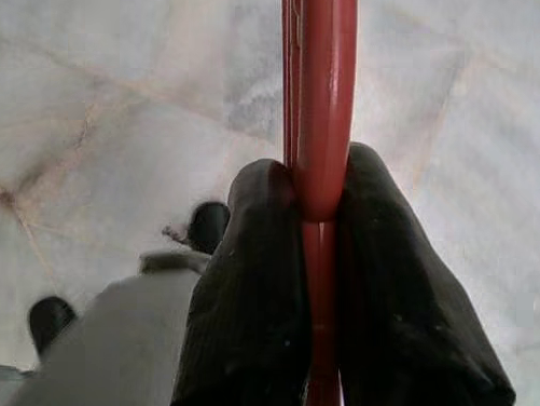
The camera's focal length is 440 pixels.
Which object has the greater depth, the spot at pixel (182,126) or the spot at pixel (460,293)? spot at pixel (182,126)
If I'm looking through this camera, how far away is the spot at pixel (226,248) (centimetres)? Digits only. 6.7
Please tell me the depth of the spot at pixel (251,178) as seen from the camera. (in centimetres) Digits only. 8.2
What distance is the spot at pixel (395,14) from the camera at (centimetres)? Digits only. 63.4
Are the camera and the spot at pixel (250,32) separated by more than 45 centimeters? yes
